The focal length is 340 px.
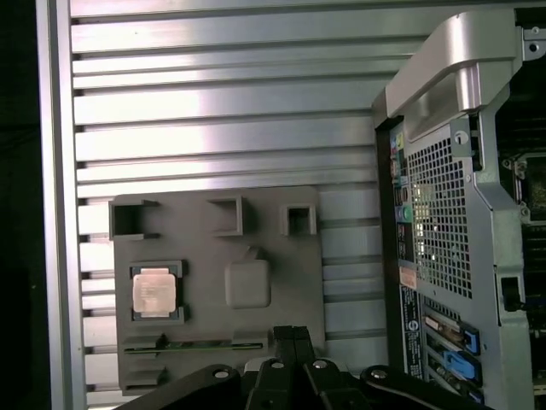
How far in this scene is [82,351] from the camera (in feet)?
1.176

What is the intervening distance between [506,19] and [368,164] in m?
0.184

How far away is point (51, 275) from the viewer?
36.1cm

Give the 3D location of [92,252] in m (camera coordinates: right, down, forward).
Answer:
(-0.193, 0.047, 0.363)

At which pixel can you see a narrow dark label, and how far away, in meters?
(409, 329), 0.344 meters

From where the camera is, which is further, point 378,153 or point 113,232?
point 378,153

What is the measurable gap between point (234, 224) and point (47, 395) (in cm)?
126.4

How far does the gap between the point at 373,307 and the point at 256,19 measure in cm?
33.8

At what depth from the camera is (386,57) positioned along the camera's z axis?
37.1 centimetres

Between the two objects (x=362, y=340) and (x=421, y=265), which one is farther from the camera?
(x=362, y=340)

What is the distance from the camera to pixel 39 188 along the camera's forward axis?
1188 mm

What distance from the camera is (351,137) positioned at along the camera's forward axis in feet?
1.205

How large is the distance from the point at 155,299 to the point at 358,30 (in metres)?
0.359

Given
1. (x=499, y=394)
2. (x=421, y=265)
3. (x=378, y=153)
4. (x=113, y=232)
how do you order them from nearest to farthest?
(x=499, y=394) < (x=421, y=265) < (x=113, y=232) < (x=378, y=153)

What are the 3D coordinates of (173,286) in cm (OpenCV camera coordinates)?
(-9.8, 7.9, 34.0)

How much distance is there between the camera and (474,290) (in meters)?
0.216

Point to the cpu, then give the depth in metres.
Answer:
[155,290], 0.339 metres

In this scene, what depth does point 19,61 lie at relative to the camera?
1.188m

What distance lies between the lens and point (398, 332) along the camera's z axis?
1.133ft
